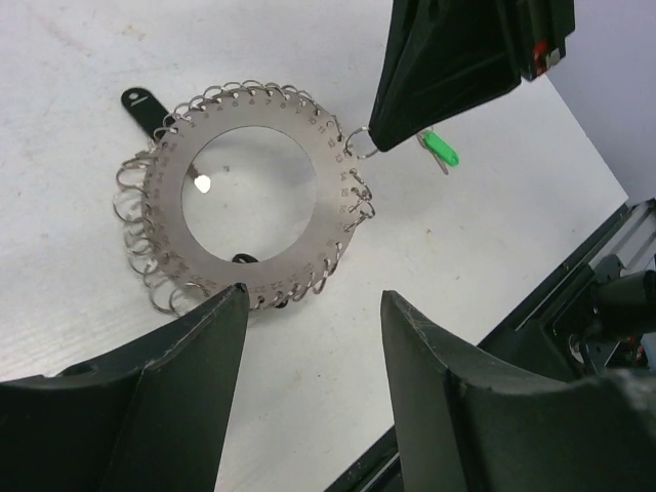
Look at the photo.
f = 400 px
Straight-line distance, the black-headed key at (142, 108) to the point at (283, 299)? Use a full sentence.
The segment joining the black-headed key at (142, 108) and the point at (283, 299) has a length of 6.7 inches.
camera distance: the point at (366, 296) less than the point at (400, 311)? Reply YES or NO.
NO.
Is the point at (283, 299) or is the black-headed key at (142, 108) the farther one from the camera? Use a full sentence.
Of the point at (283, 299) and the black-headed key at (142, 108), the one sitting further away is the black-headed key at (142, 108).
Compared with the point at (278, 136), is the point at (103, 365) closer to the camera? Reply YES or NO.
YES.
Is the point at (333, 426) less than 24 inches out from the lens? Reply YES or NO.
YES.
